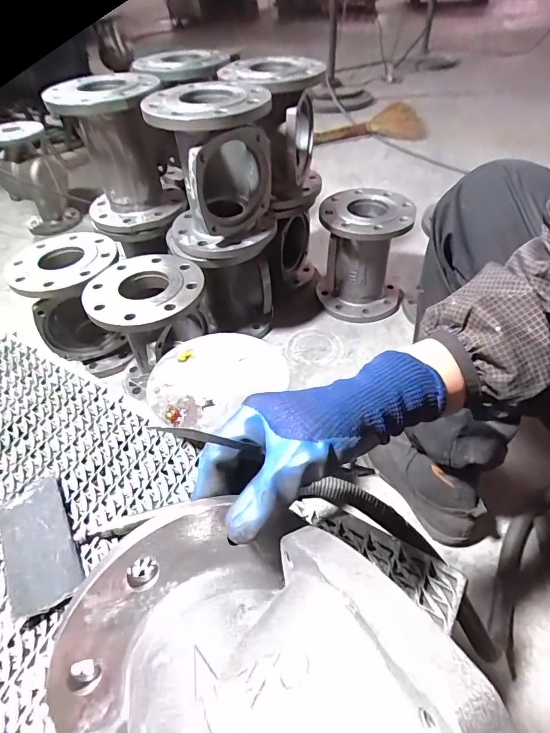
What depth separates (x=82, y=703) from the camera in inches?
8.92

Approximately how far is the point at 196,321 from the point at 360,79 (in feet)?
7.905

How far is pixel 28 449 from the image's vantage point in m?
0.480

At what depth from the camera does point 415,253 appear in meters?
1.128

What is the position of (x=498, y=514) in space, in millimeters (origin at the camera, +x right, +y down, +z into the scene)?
(343, 227, 621)

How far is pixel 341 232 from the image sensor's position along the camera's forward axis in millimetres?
783

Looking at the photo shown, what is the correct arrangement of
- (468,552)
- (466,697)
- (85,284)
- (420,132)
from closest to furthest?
1. (466,697)
2. (468,552)
3. (85,284)
4. (420,132)

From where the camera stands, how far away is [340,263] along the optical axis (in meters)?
0.887

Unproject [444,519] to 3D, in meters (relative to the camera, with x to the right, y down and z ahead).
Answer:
(0.231, 0.208, 0.550)

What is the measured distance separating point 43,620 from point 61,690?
0.533 feet

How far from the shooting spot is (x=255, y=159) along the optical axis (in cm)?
70.1

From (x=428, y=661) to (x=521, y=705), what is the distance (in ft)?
1.599

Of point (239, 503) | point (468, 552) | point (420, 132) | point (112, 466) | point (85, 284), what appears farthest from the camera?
point (420, 132)

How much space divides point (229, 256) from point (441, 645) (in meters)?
0.654

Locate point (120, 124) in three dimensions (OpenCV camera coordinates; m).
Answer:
(-0.261, -0.408, 0.680)

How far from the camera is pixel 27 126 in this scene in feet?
3.415

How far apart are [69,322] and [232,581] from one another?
0.746 m

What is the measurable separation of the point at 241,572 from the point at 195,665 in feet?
0.227

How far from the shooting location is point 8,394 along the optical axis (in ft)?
1.772

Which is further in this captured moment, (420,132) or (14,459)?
(420,132)

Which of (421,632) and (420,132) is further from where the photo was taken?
(420,132)

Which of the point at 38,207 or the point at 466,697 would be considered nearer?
the point at 466,697

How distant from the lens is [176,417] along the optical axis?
0.449 metres
